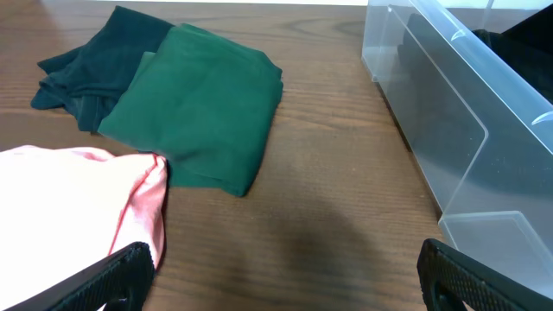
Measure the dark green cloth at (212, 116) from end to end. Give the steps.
Physical size ≈ 12.4 cm
Edge pixels: (130, 86), (266, 137)
Size in pixels = √((266 - 130)² + (137 - 86)²) = 145 px
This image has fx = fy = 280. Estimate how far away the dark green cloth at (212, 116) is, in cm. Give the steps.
Distance from the camera = focal length · physical size / size in pixels = 280 · 12.4 / 145 = 23.9 cm
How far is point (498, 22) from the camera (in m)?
0.483
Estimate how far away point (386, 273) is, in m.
0.210
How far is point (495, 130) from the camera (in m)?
0.152
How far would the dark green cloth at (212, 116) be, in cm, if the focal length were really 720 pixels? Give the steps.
Distance from the camera = focal length · physical size / size in pixels = 720 · 12.4 / 145 = 61.6 cm
